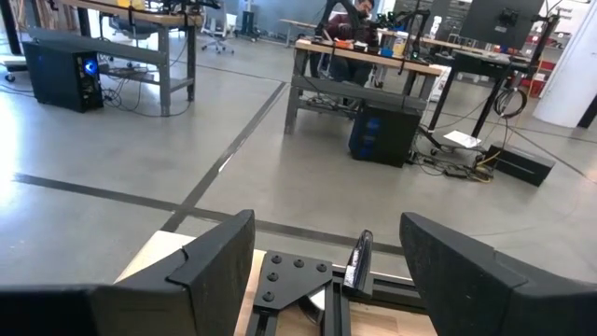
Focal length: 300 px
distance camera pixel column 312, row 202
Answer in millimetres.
around 1411 millimetres
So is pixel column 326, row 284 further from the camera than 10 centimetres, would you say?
yes
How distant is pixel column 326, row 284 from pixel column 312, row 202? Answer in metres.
around 1.177 metres
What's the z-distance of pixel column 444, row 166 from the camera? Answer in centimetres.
around 203.0 centimetres
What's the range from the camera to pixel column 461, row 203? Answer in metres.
around 1.632 metres
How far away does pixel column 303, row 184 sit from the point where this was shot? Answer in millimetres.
around 1540 millimetres
